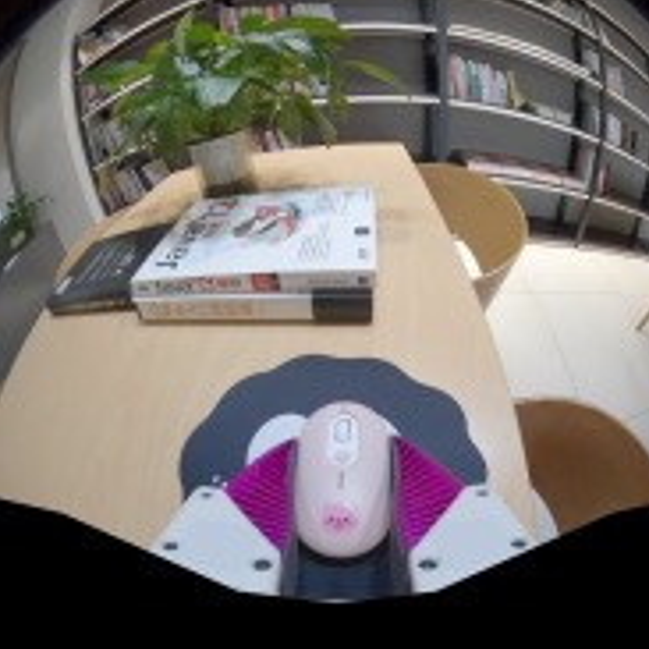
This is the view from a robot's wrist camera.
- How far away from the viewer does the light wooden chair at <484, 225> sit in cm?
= 57.3
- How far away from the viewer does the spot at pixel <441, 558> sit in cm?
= 6.2
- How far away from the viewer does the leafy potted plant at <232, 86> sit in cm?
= 24.0
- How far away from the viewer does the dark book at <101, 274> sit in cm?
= 36.6
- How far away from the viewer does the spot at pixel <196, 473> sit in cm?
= 19.8
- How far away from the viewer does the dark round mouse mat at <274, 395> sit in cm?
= 24.0
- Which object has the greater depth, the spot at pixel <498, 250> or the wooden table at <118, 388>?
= spot at pixel <498, 250>
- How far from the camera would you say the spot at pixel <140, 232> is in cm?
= 44.1
